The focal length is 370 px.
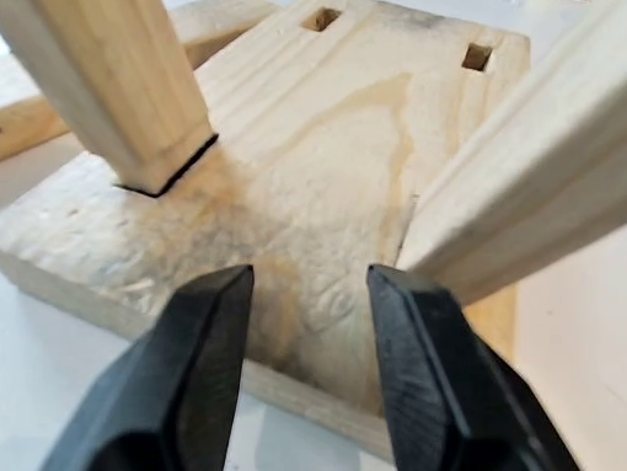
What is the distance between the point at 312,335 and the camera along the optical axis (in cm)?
9.7

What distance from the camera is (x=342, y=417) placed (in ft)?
0.318

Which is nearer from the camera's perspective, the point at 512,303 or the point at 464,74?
the point at 512,303

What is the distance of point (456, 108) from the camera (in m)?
0.176

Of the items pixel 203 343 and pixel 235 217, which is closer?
pixel 203 343

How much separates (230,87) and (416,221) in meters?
0.108

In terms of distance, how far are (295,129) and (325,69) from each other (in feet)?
0.171

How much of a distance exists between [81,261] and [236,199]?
0.050 m

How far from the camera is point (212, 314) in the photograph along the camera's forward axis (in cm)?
6.7

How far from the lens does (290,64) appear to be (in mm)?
189

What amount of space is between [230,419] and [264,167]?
0.294ft

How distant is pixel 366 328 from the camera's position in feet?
0.325

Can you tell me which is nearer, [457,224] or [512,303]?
[457,224]

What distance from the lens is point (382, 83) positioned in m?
0.184

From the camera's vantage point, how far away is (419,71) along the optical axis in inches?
7.70

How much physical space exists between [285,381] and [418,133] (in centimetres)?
11.4

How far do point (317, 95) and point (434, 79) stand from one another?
62 millimetres

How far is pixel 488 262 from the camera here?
8.5 centimetres

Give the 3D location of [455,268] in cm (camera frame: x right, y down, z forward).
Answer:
(3.5, 0.8, 9.2)

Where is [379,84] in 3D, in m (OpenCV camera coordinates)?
(0.031, -0.070, 0.183)

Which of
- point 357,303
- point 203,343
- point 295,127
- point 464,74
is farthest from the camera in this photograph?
point 464,74

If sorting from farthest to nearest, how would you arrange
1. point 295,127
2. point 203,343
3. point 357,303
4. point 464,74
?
point 464,74 > point 295,127 > point 357,303 > point 203,343

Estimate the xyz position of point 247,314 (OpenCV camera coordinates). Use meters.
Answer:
(-0.015, 0.019, 0.086)
